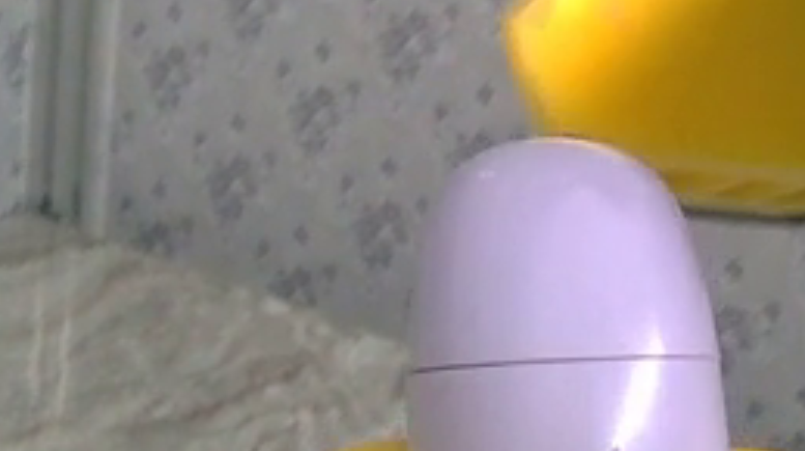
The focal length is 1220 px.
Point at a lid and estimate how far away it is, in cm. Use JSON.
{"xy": [554, 241], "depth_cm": 7.2}
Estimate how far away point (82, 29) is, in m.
0.86
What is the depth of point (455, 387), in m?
0.07
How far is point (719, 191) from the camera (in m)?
0.16
